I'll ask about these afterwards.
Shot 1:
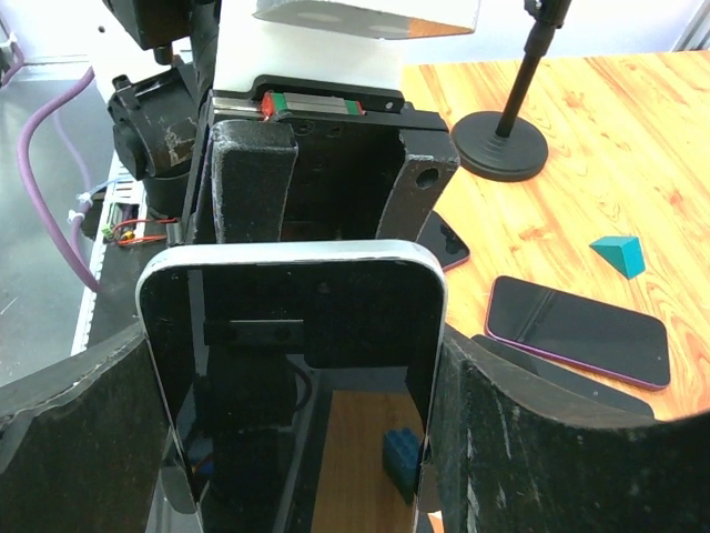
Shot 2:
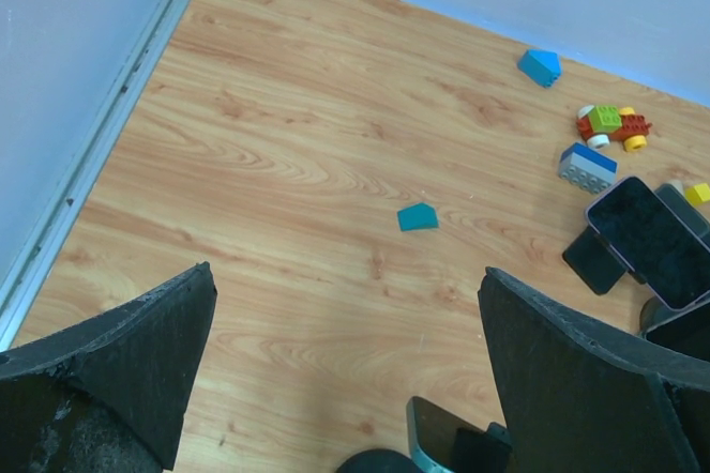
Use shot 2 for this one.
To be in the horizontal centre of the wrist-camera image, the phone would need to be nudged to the left.
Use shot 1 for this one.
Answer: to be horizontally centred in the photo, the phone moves left.
